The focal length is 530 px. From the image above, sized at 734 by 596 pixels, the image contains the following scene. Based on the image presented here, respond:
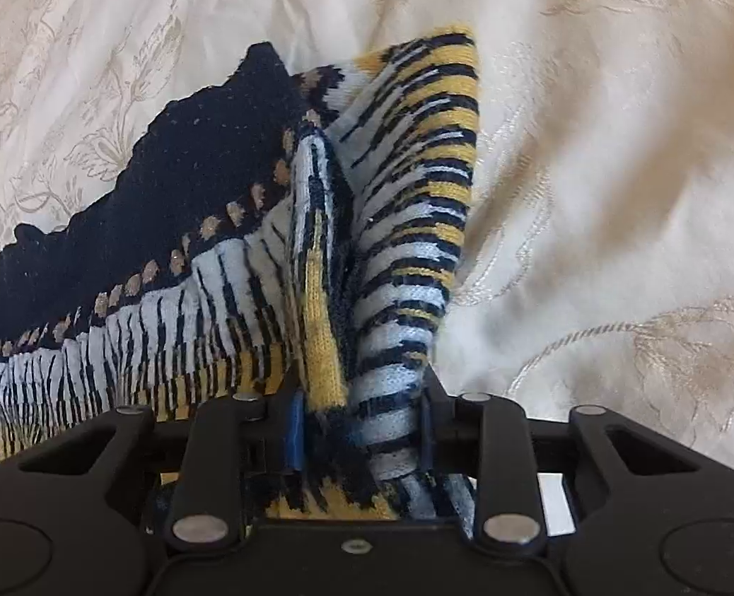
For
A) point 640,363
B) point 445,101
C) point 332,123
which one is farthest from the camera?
point 332,123

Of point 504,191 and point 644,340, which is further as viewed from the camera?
point 504,191

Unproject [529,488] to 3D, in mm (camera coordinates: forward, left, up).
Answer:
(67, -22, -27)

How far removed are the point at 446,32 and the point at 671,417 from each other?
0.465ft

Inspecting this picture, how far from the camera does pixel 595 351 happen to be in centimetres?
14.2

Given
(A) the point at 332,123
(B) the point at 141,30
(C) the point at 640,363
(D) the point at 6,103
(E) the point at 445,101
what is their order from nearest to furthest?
(C) the point at 640,363
(E) the point at 445,101
(A) the point at 332,123
(B) the point at 141,30
(D) the point at 6,103

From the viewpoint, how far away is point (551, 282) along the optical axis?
152 millimetres

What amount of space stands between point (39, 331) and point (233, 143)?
180 millimetres

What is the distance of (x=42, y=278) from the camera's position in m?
0.29

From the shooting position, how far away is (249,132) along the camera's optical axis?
0.696 ft

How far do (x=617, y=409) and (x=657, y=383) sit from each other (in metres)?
0.01

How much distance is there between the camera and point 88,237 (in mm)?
272

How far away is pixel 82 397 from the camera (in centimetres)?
23.7

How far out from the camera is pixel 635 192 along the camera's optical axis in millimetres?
141

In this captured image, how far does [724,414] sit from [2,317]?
403mm

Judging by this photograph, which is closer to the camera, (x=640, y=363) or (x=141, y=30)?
(x=640, y=363)

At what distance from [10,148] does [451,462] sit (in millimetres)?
502

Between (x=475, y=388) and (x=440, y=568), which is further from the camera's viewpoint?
(x=475, y=388)

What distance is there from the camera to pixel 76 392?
0.789 ft

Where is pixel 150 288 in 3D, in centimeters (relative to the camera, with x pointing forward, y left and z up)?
(22.8, 9.9, 0.3)

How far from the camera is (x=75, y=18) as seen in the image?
1.386 ft

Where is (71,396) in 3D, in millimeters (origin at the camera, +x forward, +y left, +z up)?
(242, 153, -55)

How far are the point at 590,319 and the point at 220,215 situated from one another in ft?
0.49
